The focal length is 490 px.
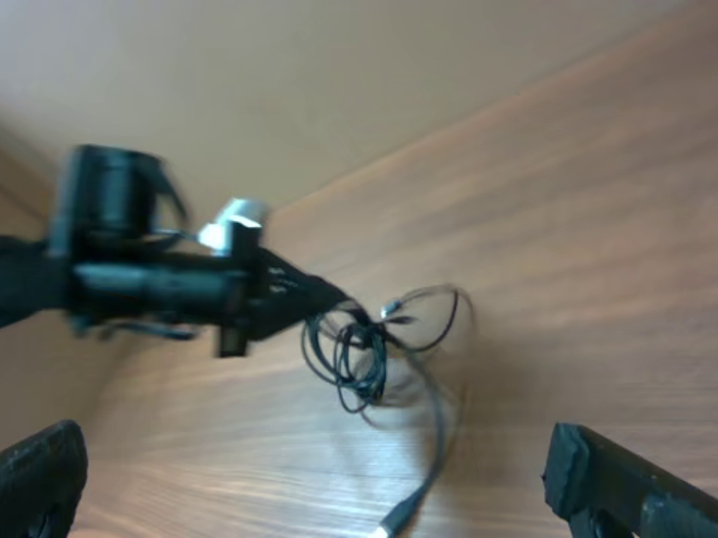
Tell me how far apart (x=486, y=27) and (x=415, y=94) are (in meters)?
0.129

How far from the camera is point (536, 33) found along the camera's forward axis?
60.1cm

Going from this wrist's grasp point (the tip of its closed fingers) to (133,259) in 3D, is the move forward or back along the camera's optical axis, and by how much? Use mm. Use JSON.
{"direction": "forward", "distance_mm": 244}

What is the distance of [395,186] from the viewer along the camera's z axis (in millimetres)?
706

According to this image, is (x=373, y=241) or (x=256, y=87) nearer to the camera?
(x=373, y=241)

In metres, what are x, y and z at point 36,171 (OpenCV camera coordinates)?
(-0.671, -0.204, 0.957)

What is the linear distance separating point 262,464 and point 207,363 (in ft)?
0.852

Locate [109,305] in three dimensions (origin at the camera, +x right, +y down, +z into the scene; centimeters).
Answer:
(-17.4, 2.6, 32.6)

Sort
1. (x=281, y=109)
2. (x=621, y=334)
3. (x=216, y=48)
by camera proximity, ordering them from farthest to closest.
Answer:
1. (x=281, y=109)
2. (x=216, y=48)
3. (x=621, y=334)

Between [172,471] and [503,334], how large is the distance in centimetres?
45.5

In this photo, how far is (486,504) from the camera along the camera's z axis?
0.345 meters

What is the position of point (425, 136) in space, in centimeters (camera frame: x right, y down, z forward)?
(9.9, -20.0, 74.0)

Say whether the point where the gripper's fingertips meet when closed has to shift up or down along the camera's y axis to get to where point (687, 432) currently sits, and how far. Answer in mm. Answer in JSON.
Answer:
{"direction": "down", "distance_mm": 63}

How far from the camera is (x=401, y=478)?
39.9 cm

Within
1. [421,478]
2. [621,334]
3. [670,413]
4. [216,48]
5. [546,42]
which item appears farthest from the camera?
[216,48]

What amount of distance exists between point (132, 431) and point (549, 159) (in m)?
0.713

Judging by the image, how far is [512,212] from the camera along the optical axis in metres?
0.517

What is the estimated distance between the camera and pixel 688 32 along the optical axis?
1.708 ft

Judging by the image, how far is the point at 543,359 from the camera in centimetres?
39.0

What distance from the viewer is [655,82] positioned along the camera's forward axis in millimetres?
503

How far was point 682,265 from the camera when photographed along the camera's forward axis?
0.368 meters

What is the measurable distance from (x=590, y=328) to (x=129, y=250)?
13.72 inches

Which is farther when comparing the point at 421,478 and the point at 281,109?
the point at 281,109

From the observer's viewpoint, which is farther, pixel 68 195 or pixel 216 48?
pixel 216 48

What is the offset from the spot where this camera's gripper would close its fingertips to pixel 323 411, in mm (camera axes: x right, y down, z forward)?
(-30, 115, 412)

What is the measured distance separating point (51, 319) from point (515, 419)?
89.0 cm

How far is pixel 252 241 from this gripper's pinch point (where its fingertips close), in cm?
29.5
